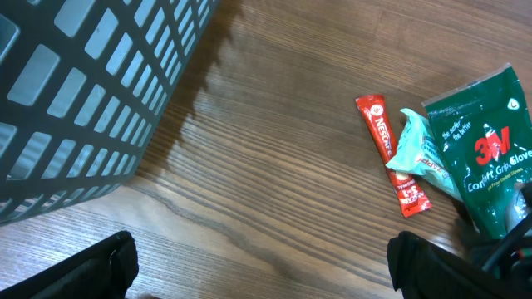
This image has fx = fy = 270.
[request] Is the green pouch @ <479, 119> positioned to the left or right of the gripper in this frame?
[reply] right
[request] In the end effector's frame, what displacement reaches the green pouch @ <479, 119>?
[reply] right by 23.7 cm, down by 2.8 cm and forward by 21.4 cm
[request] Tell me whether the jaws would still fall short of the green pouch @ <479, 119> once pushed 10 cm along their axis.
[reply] yep
